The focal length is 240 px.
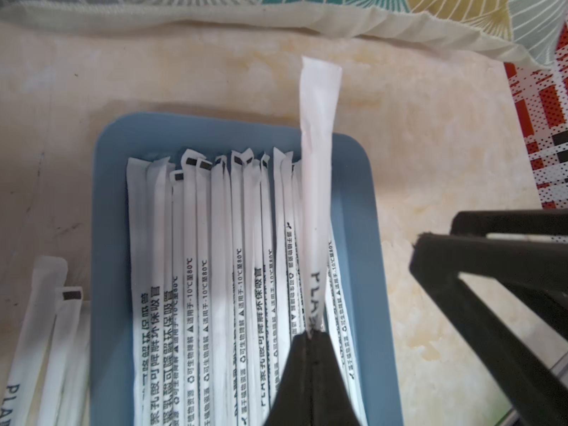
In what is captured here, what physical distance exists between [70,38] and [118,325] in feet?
0.595

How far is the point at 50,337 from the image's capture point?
0.499 ft

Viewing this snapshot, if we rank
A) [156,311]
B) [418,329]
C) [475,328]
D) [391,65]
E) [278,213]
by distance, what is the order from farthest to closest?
1. [391,65]
2. [418,329]
3. [278,213]
4. [156,311]
5. [475,328]

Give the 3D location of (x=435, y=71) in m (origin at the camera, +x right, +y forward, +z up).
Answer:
(0.211, 0.310, 0.183)

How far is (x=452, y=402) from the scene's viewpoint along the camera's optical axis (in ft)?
0.779

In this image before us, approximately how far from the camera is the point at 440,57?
317 mm

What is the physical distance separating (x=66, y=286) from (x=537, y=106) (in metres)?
0.673

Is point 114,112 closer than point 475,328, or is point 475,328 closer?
point 475,328

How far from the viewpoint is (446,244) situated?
0.076 metres

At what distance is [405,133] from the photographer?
27.3 centimetres

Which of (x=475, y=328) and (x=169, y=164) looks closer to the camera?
(x=475, y=328)

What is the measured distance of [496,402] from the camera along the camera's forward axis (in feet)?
0.844

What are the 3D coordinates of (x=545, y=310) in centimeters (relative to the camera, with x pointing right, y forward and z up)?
(11.4, 9.2, -4.0)

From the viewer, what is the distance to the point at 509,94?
0.370 metres

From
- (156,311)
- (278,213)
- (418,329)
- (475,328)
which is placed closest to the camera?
(475,328)

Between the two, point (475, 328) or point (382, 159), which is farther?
point (382, 159)

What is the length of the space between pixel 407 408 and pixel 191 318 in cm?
21.7

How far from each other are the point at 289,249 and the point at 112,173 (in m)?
0.126

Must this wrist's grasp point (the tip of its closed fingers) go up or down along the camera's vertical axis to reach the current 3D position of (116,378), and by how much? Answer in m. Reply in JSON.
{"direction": "down", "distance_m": 0.040}

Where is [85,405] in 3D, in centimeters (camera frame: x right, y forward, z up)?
(-11.3, 15.2, -10.4)

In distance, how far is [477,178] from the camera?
0.305 meters

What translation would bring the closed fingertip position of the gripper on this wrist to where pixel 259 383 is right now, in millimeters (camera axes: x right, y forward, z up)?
(-27, 78, -63)

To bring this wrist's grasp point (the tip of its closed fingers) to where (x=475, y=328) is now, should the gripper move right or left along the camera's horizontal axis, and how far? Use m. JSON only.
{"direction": "right", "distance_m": 0.048}

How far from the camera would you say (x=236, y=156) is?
0.189 metres

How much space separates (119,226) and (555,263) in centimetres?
20.5

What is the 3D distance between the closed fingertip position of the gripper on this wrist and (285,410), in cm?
3.7

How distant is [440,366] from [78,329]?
31.1cm
